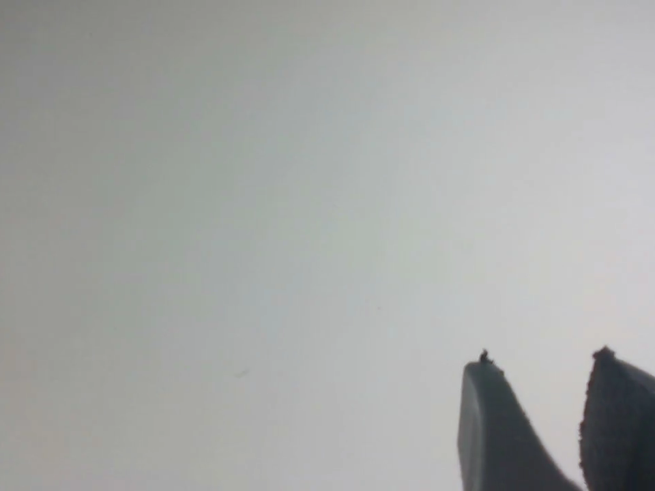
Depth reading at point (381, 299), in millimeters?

532mm

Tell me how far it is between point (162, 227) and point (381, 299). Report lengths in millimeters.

198mm

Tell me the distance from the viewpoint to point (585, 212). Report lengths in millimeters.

546mm

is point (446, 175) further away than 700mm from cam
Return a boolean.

false

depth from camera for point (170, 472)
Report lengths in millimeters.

513mm

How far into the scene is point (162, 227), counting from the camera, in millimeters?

526mm

